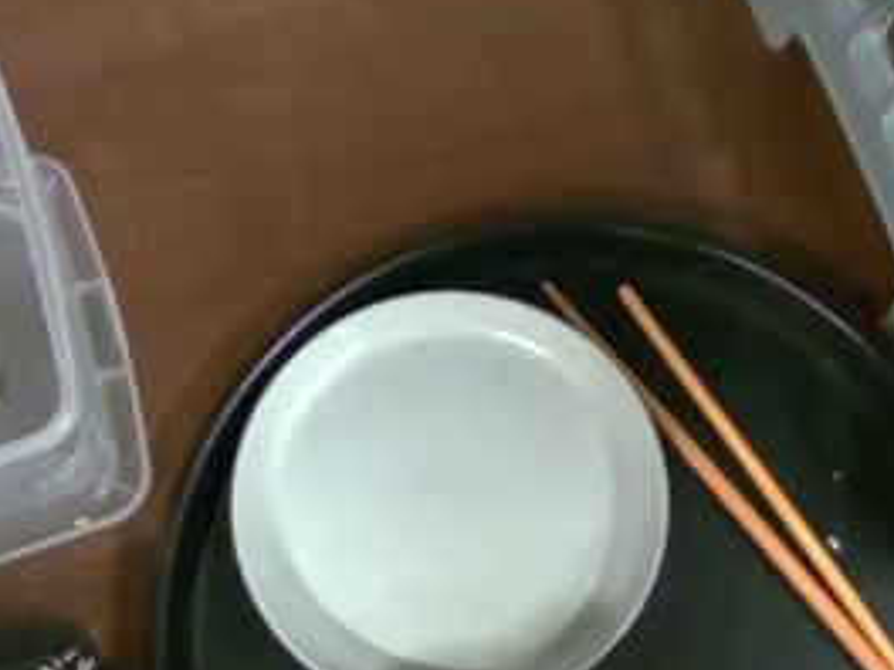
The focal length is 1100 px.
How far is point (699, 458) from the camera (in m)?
0.493
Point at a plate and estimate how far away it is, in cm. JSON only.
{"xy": [448, 478], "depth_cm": 49.3}
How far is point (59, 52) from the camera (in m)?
0.561
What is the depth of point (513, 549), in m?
0.484
